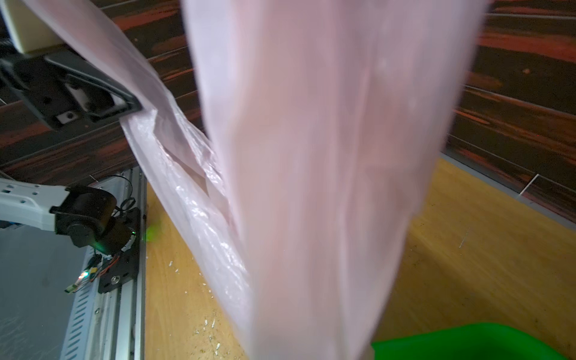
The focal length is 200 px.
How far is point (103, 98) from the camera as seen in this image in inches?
8.23

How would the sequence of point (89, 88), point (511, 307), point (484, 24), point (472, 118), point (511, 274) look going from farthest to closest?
point (472, 118), point (484, 24), point (511, 274), point (511, 307), point (89, 88)

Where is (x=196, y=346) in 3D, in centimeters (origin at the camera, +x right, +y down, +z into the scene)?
(-15.8, 25.3, 32.3)

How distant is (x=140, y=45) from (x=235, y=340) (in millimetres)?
688

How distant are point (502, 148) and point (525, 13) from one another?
216mm

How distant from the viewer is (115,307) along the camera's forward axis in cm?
38.2

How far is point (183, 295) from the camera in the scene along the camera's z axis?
1.248ft

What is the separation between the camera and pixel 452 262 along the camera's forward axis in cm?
33.8

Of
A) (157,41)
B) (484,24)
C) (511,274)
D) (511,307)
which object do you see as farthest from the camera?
(157,41)

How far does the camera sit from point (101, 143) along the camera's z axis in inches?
24.02

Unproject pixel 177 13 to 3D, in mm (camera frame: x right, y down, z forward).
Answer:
(-313, -412, 539)

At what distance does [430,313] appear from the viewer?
297 mm

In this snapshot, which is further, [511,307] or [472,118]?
[472,118]

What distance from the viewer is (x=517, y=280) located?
12.04 inches

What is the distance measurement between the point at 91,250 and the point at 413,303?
2.258 ft

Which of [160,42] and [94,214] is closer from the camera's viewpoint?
[94,214]

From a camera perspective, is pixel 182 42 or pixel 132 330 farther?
pixel 182 42

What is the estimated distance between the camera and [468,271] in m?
0.324

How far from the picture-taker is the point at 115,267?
428 millimetres

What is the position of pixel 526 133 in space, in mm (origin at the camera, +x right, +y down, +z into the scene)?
(417, -73, 361)

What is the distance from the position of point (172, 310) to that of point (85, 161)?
1.827ft

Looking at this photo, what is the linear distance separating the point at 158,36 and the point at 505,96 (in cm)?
80.1

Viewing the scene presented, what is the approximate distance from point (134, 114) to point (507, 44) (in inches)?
21.60
